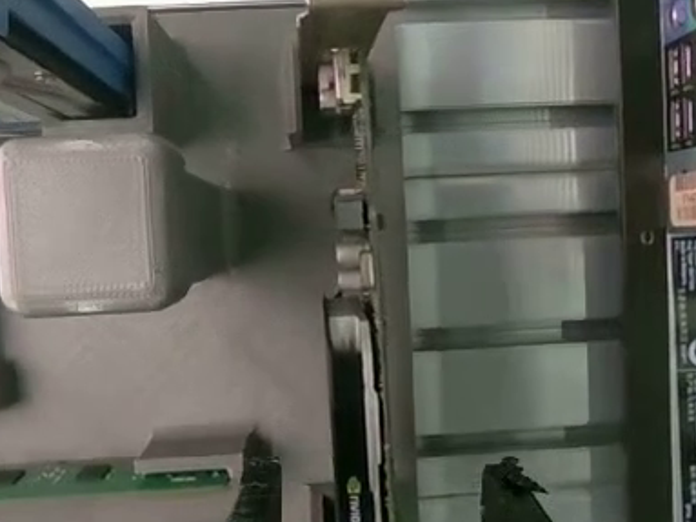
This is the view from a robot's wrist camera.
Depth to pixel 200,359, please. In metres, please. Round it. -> 0.25
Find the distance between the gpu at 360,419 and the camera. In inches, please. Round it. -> 7
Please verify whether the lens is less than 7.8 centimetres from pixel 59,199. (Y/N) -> N
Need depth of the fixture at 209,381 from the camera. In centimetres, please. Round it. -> 26
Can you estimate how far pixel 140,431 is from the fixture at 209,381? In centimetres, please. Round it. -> 3
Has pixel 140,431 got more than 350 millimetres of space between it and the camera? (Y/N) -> N
